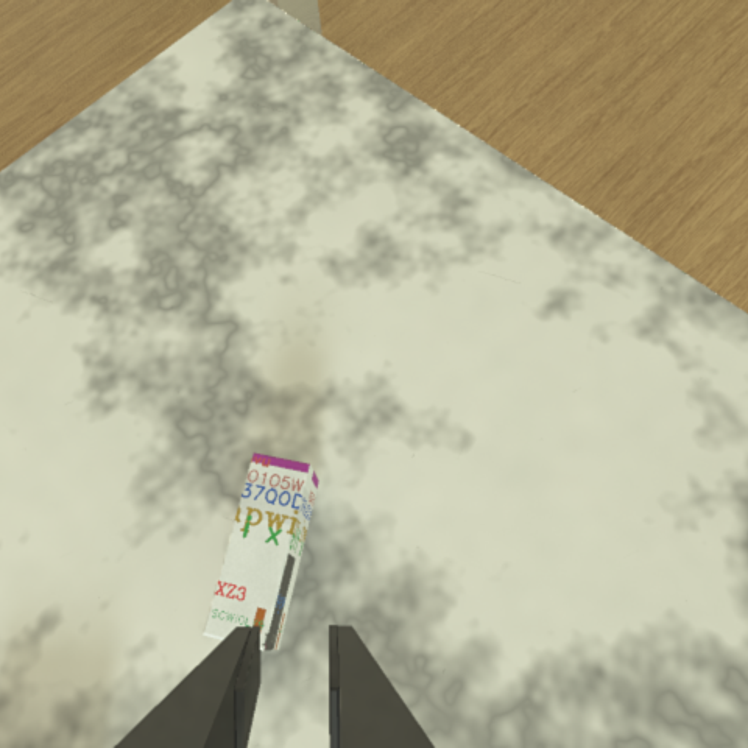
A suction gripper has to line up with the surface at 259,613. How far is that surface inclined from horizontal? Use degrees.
0 degrees.

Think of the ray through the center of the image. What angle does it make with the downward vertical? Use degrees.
23 degrees.

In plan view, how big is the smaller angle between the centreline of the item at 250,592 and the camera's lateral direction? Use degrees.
78 degrees.

